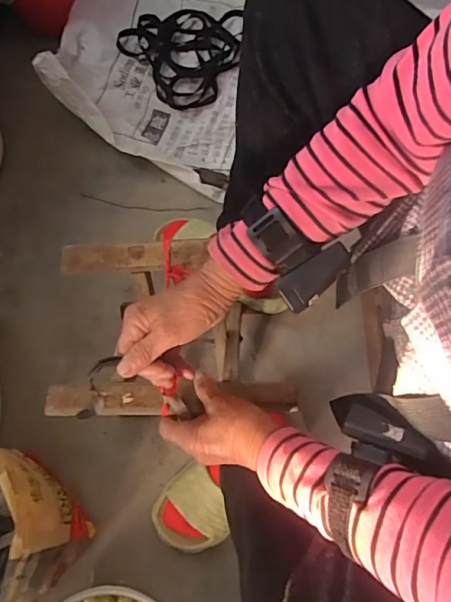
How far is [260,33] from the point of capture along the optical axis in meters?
0.452

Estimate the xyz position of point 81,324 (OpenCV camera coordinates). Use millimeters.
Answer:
(-254, 38, 834)

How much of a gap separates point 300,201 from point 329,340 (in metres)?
0.441

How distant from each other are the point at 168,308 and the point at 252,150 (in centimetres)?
25.5

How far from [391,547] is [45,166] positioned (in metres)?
0.849

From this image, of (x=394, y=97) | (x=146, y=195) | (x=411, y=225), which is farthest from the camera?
(x=146, y=195)

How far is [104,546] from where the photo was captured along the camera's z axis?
73.0 cm

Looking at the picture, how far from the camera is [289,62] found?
45.0 centimetres

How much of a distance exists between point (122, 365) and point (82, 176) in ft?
1.890

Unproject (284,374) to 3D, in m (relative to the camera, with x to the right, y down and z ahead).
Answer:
(0.097, 0.119, 0.787)

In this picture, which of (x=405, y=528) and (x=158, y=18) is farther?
(x=158, y=18)

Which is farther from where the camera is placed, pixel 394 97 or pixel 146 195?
pixel 146 195

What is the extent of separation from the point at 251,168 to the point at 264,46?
15.5 cm

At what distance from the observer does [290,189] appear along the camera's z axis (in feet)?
1.277

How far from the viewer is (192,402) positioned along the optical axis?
0.518 m

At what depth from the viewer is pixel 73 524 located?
0.683 m

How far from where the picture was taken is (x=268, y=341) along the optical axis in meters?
0.793

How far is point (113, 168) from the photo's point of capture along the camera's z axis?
0.883m

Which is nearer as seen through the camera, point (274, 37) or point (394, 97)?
point (394, 97)

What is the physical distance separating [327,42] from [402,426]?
1.156ft

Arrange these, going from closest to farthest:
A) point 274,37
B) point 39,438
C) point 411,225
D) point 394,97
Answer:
point 394,97 → point 411,225 → point 274,37 → point 39,438

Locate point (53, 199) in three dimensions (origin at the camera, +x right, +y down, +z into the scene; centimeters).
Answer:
(-32.8, -19.6, 88.0)

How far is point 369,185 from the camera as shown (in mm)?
375
